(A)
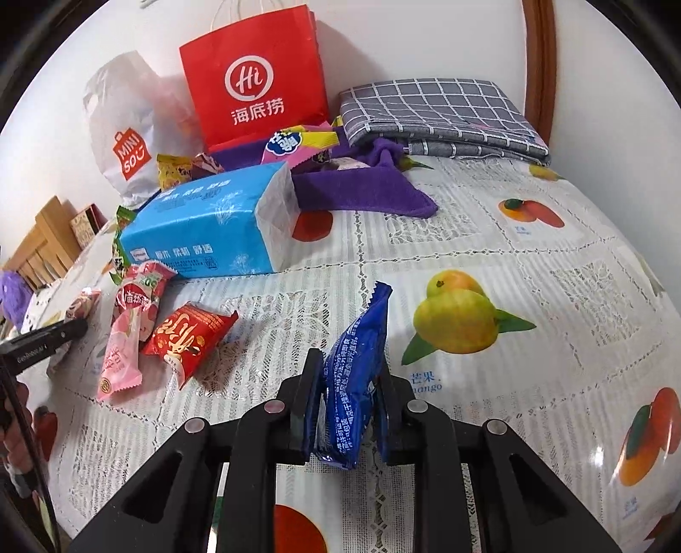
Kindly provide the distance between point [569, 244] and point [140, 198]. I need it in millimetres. 691
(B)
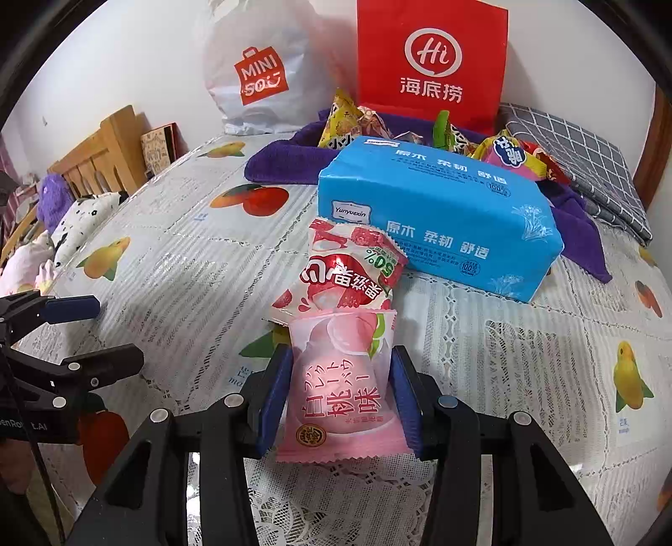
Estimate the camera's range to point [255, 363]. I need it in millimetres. 121
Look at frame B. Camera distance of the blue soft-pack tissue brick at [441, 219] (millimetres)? 132
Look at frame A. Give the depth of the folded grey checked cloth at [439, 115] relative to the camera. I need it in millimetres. 327
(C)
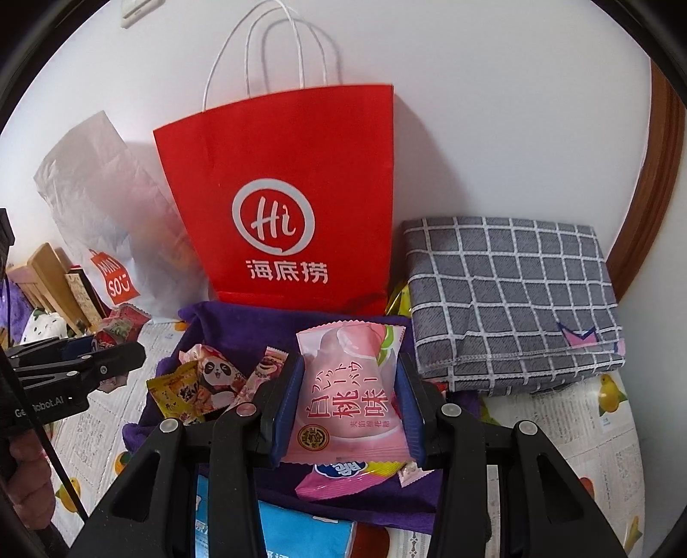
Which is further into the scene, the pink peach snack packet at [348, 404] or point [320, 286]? point [320, 286]
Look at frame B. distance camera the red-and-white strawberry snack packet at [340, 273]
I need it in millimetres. 133
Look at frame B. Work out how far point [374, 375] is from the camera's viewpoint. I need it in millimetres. 99
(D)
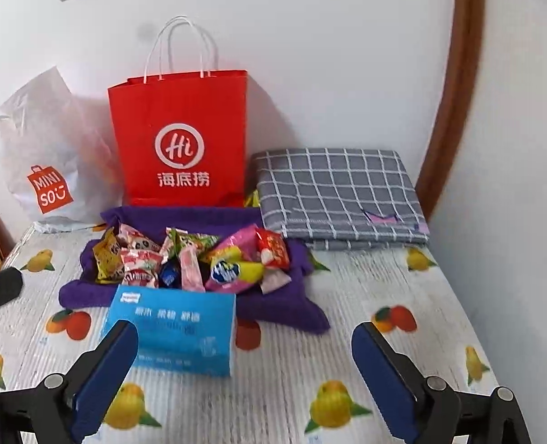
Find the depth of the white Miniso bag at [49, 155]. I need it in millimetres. 348
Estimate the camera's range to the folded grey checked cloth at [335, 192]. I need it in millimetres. 540
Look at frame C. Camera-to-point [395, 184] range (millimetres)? 316
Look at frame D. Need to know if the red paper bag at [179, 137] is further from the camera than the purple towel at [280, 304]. yes
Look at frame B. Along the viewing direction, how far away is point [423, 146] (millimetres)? 168
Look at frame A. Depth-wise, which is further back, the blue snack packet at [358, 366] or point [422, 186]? point [422, 186]
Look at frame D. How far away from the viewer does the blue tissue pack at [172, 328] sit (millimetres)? 271
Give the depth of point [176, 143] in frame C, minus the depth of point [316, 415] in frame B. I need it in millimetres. 86
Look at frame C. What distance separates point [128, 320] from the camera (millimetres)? 136
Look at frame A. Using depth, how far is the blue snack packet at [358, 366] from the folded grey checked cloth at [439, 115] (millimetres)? 408
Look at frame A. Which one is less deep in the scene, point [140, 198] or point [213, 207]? point [213, 207]
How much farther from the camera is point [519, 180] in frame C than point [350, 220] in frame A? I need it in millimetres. 57
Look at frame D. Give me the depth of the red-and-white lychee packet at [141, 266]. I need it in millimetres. 351
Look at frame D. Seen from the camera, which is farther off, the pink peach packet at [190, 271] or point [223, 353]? pink peach packet at [190, 271]
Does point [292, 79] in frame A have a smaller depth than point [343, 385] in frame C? no
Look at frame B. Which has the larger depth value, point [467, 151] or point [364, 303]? point [467, 151]
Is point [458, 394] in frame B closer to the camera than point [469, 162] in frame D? yes
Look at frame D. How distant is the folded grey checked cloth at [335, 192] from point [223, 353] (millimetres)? 382
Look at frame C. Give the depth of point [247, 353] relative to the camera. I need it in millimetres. 301
